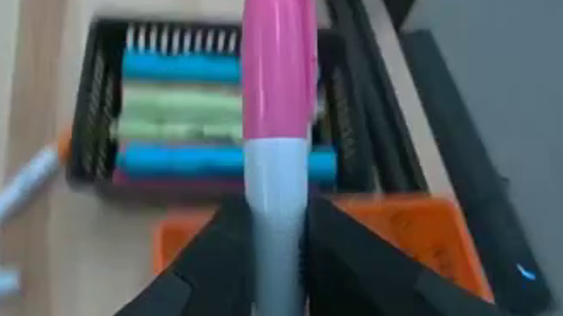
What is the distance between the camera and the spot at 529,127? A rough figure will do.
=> Approximately 148 centimetres
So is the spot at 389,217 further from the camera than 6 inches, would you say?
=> Yes
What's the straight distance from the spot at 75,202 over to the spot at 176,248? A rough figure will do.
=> Approximately 8 centimetres
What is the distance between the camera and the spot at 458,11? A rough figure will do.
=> Approximately 162 centimetres
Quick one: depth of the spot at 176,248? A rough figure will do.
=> Approximately 26 centimetres
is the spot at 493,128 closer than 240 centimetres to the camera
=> Yes
